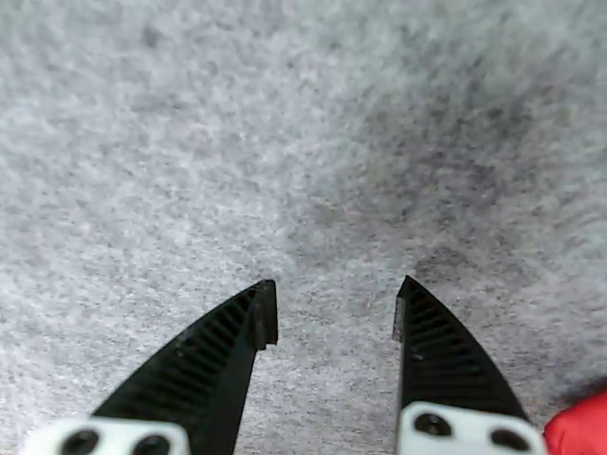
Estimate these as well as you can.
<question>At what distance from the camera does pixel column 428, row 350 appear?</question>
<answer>9.4 cm</answer>
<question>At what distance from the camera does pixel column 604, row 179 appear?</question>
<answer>9.7 cm</answer>
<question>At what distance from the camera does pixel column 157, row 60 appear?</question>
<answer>9.1 cm</answer>
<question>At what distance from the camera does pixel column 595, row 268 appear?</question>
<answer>11.5 cm</answer>
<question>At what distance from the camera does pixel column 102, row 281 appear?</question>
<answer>14.6 cm</answer>
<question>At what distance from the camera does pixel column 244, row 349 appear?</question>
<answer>10.7 cm</answer>
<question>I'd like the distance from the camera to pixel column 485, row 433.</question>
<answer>7.1 cm</answer>
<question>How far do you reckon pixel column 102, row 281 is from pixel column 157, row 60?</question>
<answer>8.4 cm</answer>
